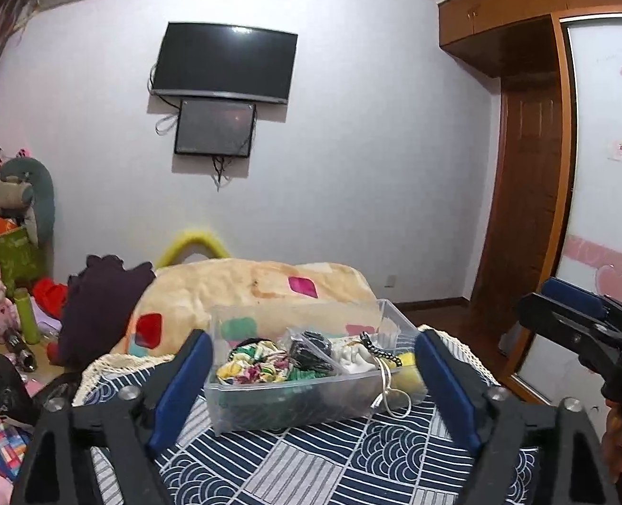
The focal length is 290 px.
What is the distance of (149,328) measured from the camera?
23.46 inches

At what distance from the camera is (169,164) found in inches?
53.40

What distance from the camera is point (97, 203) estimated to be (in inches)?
49.69

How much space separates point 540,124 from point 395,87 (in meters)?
1.165

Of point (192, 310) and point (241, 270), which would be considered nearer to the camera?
point (192, 310)

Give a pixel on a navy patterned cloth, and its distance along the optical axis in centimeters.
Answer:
(329, 485), 20.5 centimeters

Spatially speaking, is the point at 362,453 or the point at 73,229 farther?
the point at 73,229

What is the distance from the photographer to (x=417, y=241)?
2002 mm

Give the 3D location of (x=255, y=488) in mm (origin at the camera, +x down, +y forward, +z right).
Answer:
(214, 198, -52)

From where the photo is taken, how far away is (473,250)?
223.3cm

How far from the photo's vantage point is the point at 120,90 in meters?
1.133

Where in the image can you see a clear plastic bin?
(238,395)

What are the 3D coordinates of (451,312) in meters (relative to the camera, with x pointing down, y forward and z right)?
(0.498, 2.207, 1.173)

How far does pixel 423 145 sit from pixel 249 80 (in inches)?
47.30

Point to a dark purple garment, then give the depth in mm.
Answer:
(100, 309), 581 mm

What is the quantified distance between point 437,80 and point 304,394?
7.201 ft

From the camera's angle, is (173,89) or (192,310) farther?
(173,89)

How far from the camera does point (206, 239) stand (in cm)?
150.8

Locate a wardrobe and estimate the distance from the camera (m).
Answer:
(528,162), 1.672 m

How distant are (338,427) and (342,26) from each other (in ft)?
6.386

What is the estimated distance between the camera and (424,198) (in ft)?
6.288
